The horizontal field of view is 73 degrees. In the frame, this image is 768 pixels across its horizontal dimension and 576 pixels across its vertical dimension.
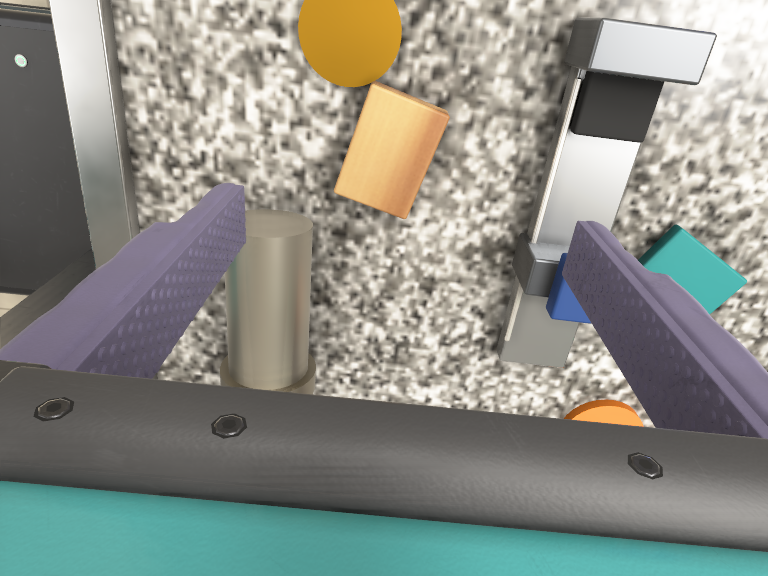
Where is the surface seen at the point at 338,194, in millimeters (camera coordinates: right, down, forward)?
(-29, -59, 330)

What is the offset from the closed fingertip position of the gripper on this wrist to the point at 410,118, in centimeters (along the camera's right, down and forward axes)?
(0.6, -7.7, 9.9)

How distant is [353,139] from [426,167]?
4.7 centimetres

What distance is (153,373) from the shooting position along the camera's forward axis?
13.2 cm

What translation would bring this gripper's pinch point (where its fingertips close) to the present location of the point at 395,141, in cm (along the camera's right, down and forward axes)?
(-0.3, -6.5, 10.6)

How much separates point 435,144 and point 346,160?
5.5 cm

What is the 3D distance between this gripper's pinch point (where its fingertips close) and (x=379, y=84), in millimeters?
139

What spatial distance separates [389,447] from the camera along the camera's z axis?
72 mm

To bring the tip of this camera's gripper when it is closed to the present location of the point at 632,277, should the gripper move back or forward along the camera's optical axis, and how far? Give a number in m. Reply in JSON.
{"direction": "back", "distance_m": 0.048}

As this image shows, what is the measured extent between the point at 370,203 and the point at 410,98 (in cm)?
6.7

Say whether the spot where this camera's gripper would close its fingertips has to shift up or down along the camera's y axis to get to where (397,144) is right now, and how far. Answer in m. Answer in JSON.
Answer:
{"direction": "up", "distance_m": 0.064}

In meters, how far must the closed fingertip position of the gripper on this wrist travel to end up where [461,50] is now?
0.16

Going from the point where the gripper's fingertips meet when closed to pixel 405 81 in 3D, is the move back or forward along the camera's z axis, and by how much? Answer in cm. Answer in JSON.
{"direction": "forward", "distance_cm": 10.9}

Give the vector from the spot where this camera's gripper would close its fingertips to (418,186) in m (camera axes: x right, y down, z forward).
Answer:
(0.012, -0.041, 0.118)

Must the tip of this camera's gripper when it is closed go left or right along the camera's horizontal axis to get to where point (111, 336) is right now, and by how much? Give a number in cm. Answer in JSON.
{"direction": "left", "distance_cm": 6.6}

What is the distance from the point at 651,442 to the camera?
78 mm

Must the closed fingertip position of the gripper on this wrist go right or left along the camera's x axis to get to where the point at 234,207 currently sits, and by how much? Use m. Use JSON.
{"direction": "left", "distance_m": 0.063}

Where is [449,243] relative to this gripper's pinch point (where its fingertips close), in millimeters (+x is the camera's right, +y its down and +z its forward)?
(36, -8, 157)

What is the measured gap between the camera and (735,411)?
106 millimetres

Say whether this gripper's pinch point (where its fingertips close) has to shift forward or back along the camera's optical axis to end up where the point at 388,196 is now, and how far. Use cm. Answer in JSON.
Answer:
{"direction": "forward", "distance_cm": 12.2}
